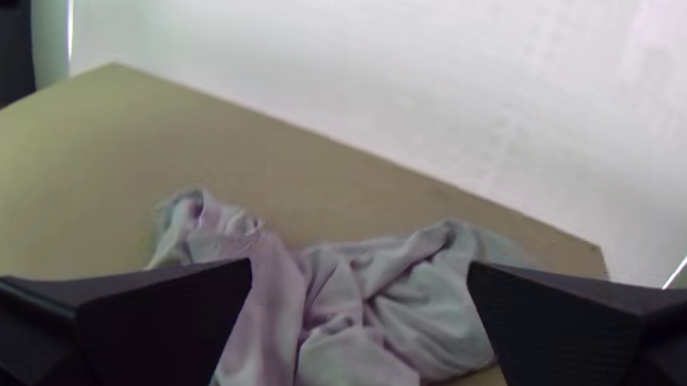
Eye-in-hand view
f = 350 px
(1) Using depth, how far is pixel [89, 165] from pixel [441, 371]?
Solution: 51.7 cm
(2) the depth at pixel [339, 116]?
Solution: 60.6 cm
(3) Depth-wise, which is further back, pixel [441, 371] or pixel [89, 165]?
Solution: pixel [89, 165]
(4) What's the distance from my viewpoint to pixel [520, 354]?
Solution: 7.1 cm
